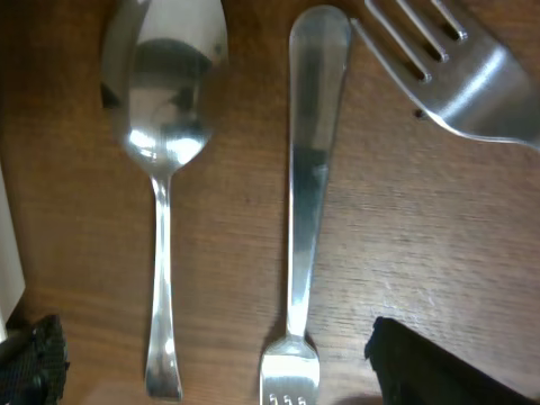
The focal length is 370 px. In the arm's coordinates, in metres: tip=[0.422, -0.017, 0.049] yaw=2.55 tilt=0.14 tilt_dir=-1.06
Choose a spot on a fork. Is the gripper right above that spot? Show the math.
Fork: at (474, 91)
Spot straight below the gripper: (235, 238)
Error right in the image ≈ 0.075 m
Error up in the image ≈ 0.057 m
Image right, in the arm's axes = (cos(yaw), sin(yaw)) = (cos(2.55), sin(2.55)) = (-0.830, 0.558)
Image up, in the arm's axes = (-sin(yaw), cos(yaw)) = (-0.558, -0.830)
Move = error right × image right + error up × image up = 0.075 × (-0.830, 0.558) + 0.057 × (-0.558, -0.830) = (-0.094, -0.005) m
Goal = tip + move = (0.422, -0.017) + (-0.094, -0.005) = (0.328, -0.022) m
Distance to move = √((-0.094)² + (-0.005)²) = 0.094 m
Lined up (within 0.02 m)? 0.094 ≥ 0.02, so no
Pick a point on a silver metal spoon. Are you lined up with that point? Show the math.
Silver metal spoon: at (167, 34)
Spot straight below the gripper: (235, 238)
Error right in the image ≈ -0.024 m
Error up in the image ≈ 0.075 m
Image right, in the arm's axes = (cos(yaw), sin(yaw)) = (cos(2.55), sin(2.55)) = (-0.830, 0.558)
Image up, in the arm's axes = (-sin(yaw), cos(yaw)) = (-0.558, -0.830)
Move = error right × image right + error up × image up = -0.024 × (-0.830, 0.558) + 0.075 × (-0.558, -0.830) = (-0.022, -0.076) m
Goal = tip + move = (0.422, -0.017) + (-0.022, -0.076) = (0.400, -0.093) m
Distance to move = √((-0.022)² + (-0.076)²) = 0.079 m
Lined up (within 0.02 m)? 0.079 ≥ 0.02, so no
